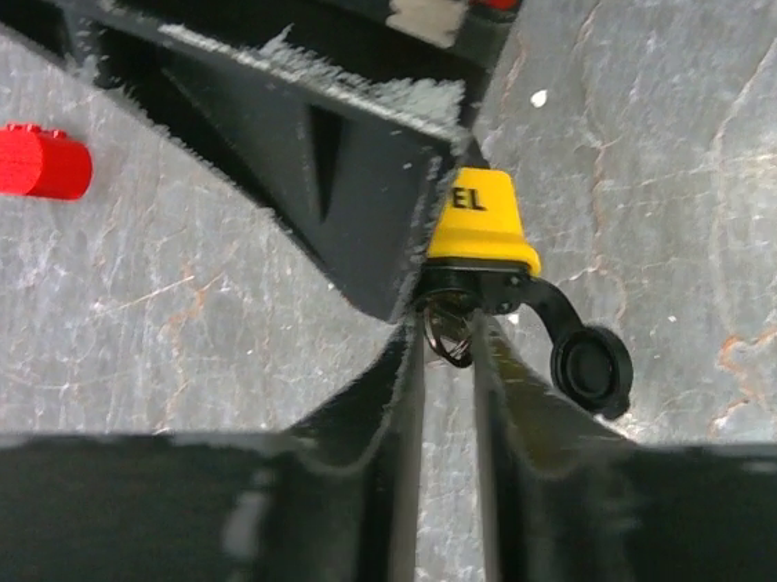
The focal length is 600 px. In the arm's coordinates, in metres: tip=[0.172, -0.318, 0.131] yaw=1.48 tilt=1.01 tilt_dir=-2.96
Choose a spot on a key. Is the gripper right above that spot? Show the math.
Key: pixel (451, 333)
Where the gripper would land: (453, 326)
Gap right in the image: about -0.001 m
Gap up in the image: about -0.002 m
Image right, in the arm's axes = (cos(yaw), sin(yaw)) = (cos(1.48), sin(1.48)) = (0.091, 0.996)
Image up, in the arm's axes = (-sin(yaw), cos(yaw)) = (-0.996, 0.091)
Move = gap right * image right + gap up * image up = -0.001 * (0.091, 0.996) + (-0.002) * (-0.996, 0.091) = (0.002, -0.001) m
Target = tip + move = (0.172, -0.318) + (0.002, -0.001) = (0.174, -0.319) m
Distance to move = sqrt(0.002^2 + (-0.001)^2) = 0.002 m
Lined up (within 0.02 m)? 0.002 < 0.02, so yes
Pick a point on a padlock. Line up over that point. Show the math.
Padlock: pixel (482, 217)
Where the gripper would land: (453, 326)
Gap right in the image: about 0.004 m
Gap up in the image: about 0.029 m
Image right, in the arm's axes = (cos(yaw), sin(yaw)) = (cos(1.48), sin(1.48)) = (0.091, 0.996)
Image up, in the arm's axes = (-sin(yaw), cos(yaw)) = (-0.996, 0.091)
Move = gap right * image right + gap up * image up = 0.004 * (0.091, 0.996) + 0.029 * (-0.996, 0.091) = (-0.029, 0.007) m
Target = tip + move = (0.172, -0.318) + (-0.029, 0.007) = (0.143, -0.311) m
Distance to move = sqrt((-0.029)^2 + 0.007^2) = 0.030 m
Lined up already (within 0.02 m)? 0.030 >= 0.02, so no
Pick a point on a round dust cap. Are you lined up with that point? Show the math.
Round dust cap: pixel (592, 368)
Where the gripper would land: (453, 326)
Gap right in the image: about 0.033 m
Gap up in the image: about -0.010 m
Image right, in the arm's axes = (cos(yaw), sin(yaw)) = (cos(1.48), sin(1.48)) = (0.091, 0.996)
Image up, in the arm's axes = (-sin(yaw), cos(yaw)) = (-0.996, 0.091)
Move = gap right * image right + gap up * image up = 0.033 * (0.091, 0.996) + (-0.010) * (-0.996, 0.091) = (0.013, 0.032) m
Target = tip + move = (0.172, -0.318) + (0.013, 0.032) = (0.185, -0.286) m
Distance to move = sqrt(0.013^2 + 0.032^2) = 0.035 m
Lined up (within 0.02 m)? 0.035 >= 0.02, so no
